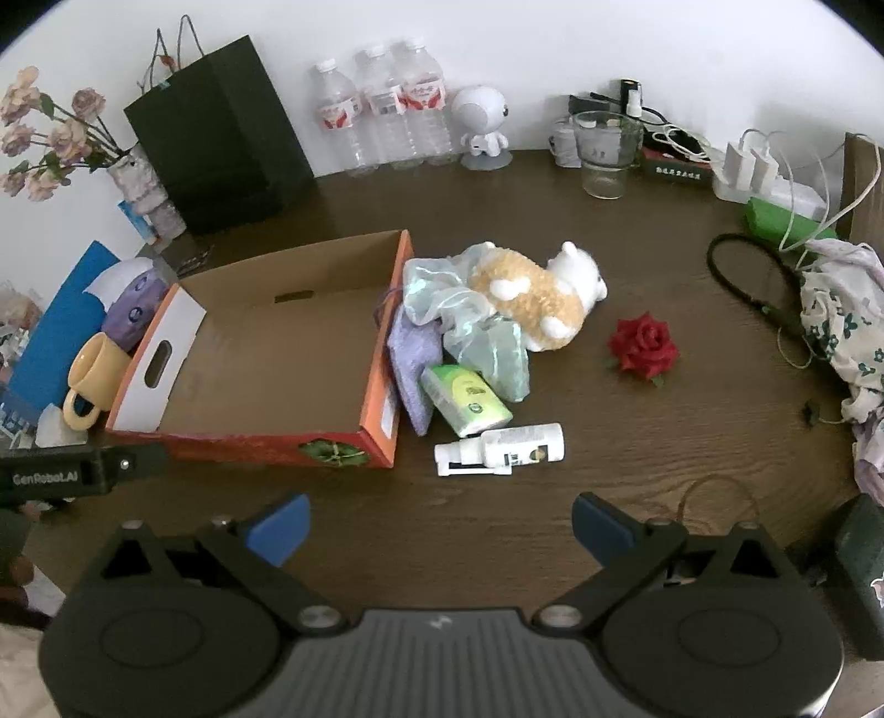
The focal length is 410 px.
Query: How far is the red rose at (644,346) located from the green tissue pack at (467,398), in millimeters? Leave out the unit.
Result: 155
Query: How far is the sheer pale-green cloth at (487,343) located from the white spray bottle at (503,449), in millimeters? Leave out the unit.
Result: 87
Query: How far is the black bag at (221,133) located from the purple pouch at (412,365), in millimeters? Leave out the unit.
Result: 527
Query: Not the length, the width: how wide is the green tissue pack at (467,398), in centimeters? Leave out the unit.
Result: 6.7
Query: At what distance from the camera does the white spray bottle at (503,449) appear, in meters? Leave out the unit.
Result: 0.298
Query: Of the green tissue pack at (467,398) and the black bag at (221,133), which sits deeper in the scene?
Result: black bag
